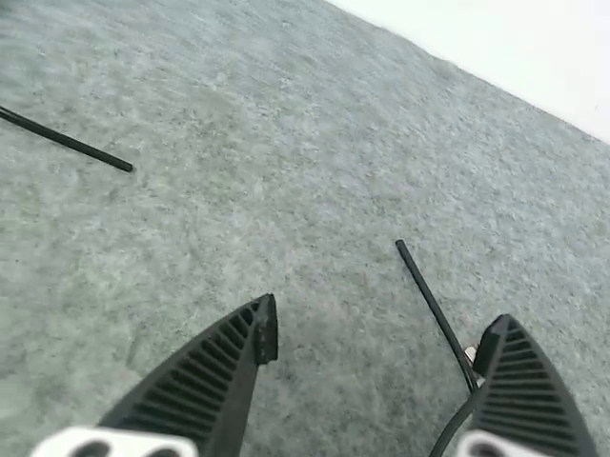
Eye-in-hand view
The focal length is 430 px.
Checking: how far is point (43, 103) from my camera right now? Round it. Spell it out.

Twenty-one centimetres.

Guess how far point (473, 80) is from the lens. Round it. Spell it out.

Forty centimetres.

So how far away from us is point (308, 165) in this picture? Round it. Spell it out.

Twenty-six centimetres.

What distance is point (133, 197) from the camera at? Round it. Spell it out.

Twenty centimetres.

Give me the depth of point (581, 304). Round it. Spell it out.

Thirty centimetres.

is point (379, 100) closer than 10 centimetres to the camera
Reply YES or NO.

NO.

